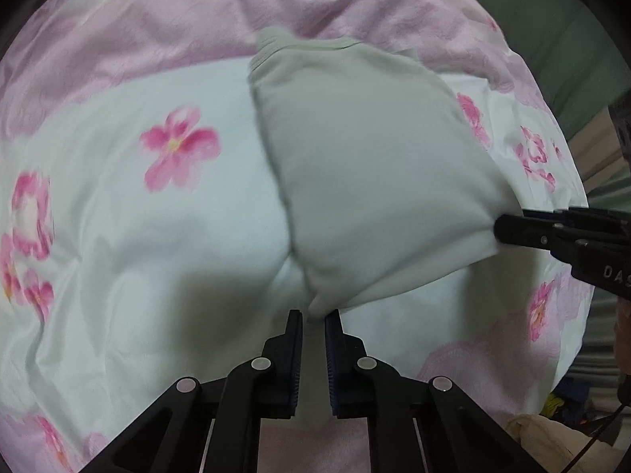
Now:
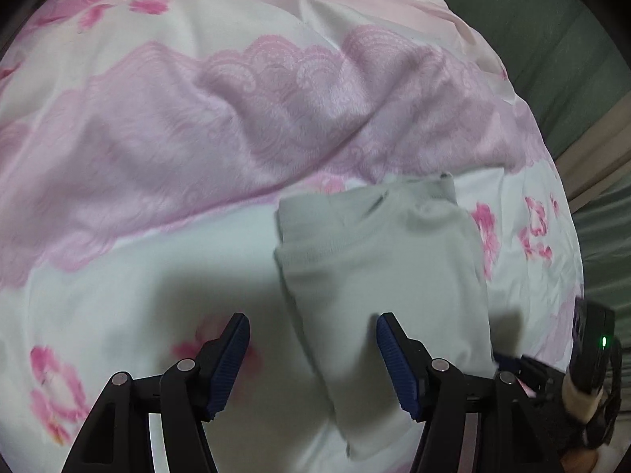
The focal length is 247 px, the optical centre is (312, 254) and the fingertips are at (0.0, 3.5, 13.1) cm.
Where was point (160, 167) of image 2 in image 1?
[175, 27]
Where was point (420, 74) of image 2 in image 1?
out of view
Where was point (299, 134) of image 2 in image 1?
[282, 10]
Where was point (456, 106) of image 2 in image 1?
[420, 7]
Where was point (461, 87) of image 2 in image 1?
out of view
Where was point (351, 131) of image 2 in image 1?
[324, 13]
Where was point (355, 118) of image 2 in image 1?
[326, 2]
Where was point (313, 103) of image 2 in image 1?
out of view
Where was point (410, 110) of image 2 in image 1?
[376, 5]
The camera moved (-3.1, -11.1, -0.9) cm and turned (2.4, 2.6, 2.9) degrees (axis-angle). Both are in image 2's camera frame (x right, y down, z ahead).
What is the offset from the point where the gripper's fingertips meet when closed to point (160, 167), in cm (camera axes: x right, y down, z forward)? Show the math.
Same point in image 1: (175, 27)
Lens distortion: too large to triangulate
Depth by eye: about 11.1 cm
Right of the camera: about -8.4 cm
Down from the camera: about -4.8 cm
Offset = (right, down, depth) - fingertips = (-8.4, -4.8, 11.1) - (0.0, 3.5, 13.1) = (-8.4, -8.3, -2.0) cm
Between the fingers? no
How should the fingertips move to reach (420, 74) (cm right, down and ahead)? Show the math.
Same point in image 1: out of view, so can't triangulate
Depth by eye: about 12.3 cm
Right of the camera: about 7.4 cm
Down from the camera: about -12.3 cm
Offset = (right, down, depth) - fingertips = (7.4, -12.3, 12.3) - (0.0, 3.5, 13.1) = (7.4, -15.8, -0.8) cm
Between the fingers? no
